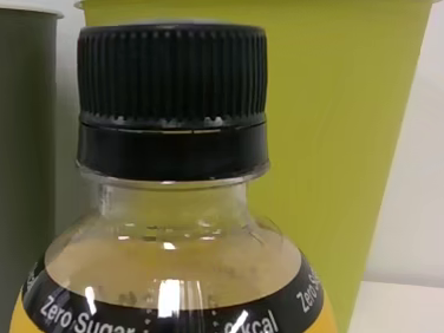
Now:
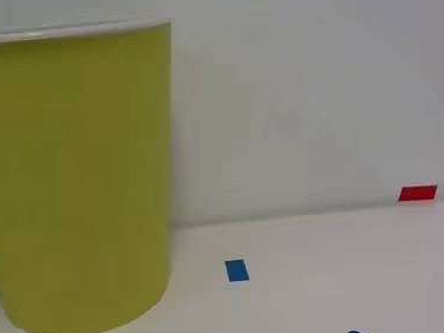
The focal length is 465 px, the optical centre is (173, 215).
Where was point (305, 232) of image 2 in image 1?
out of view
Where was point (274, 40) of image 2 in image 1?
out of view
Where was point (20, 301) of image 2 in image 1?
out of view
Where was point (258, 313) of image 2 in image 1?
out of view
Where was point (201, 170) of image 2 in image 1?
[394, 212]
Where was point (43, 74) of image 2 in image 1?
[267, 42]
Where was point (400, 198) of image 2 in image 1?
out of view
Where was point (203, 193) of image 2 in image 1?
[391, 240]
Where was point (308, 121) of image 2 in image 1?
out of view
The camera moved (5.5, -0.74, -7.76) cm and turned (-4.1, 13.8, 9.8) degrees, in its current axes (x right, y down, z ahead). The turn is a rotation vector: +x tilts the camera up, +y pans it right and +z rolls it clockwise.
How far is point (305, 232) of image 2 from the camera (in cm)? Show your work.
Same point in image 1: out of view, so can't triangulate
Depth by eye ≈ 50.8 cm
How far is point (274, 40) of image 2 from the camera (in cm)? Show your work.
Same point in image 1: out of view, so can't triangulate
Depth by eye ≈ 45.2 cm
